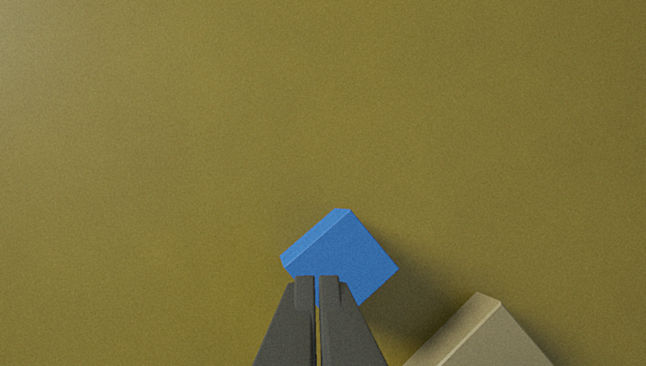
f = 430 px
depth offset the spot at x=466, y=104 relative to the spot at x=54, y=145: 26 millimeters
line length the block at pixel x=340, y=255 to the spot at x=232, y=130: 70 millimeters
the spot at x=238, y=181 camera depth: 177 millimeters
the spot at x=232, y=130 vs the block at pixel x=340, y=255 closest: The block at pixel x=340, y=255
